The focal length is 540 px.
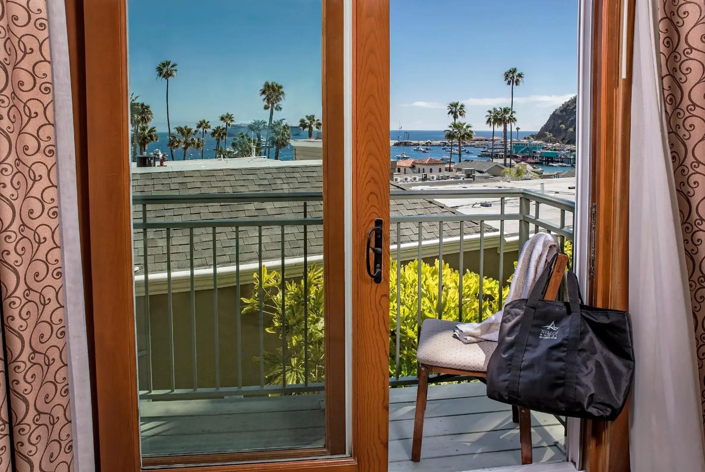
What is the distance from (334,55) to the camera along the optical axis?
5.29ft

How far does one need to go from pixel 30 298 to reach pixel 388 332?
1.01m

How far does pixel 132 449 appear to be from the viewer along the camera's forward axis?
1638mm

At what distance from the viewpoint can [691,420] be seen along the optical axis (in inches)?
65.0

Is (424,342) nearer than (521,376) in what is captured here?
No

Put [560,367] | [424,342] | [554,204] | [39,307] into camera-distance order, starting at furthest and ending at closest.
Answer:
[554,204] > [424,342] > [560,367] > [39,307]

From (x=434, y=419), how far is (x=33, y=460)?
1.76m

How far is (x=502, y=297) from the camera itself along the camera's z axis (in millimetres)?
3197

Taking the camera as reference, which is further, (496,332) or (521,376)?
(496,332)

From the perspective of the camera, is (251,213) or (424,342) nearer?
(251,213)

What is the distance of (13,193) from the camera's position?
1.37m

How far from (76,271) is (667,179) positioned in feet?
5.72

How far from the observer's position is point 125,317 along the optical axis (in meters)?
1.59

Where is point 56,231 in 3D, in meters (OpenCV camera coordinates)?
(-0.79, -0.01, 1.42)

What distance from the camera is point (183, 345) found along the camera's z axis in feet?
5.49

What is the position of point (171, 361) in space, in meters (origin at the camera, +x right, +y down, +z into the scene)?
(-0.56, 0.39, 1.67)

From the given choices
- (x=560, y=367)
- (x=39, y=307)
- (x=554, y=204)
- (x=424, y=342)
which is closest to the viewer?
(x=39, y=307)

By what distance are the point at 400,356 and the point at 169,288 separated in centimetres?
195

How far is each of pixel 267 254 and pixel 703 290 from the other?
1.39 meters

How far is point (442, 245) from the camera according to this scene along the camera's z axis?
10.1 feet

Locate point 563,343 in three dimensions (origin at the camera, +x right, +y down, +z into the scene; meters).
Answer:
(0.68, 0.34, 1.72)

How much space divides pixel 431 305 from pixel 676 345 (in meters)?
1.80

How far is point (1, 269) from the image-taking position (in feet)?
4.54
